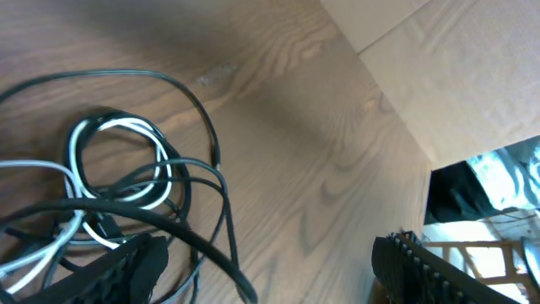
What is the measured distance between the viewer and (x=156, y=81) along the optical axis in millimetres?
313

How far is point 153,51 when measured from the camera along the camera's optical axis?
326 millimetres

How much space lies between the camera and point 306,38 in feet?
1.971

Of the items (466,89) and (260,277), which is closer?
(260,277)

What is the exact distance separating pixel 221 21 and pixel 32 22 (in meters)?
0.245

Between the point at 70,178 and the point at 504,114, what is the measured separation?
86.2 centimetres

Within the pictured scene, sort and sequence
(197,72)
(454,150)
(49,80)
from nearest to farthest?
(49,80) → (197,72) → (454,150)

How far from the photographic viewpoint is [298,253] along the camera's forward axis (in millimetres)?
350

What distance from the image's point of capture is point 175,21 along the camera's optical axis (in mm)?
369

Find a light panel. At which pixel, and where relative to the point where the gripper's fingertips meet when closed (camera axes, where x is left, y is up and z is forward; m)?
(472, 76), offset (-0.488, 0.218, 0.563)

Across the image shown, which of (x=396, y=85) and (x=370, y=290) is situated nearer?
(x=370, y=290)

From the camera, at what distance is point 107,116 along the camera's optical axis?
0.253 metres

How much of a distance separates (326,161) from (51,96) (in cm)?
37.3

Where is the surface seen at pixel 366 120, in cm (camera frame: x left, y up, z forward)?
(-21.8, 7.4, 63.2)

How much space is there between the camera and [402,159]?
68.5 cm

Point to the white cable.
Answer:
(160, 151)

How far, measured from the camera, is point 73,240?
0.206 metres

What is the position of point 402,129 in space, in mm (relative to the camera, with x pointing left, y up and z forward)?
(-367, 64, 766)

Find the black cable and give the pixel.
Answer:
[196, 103]
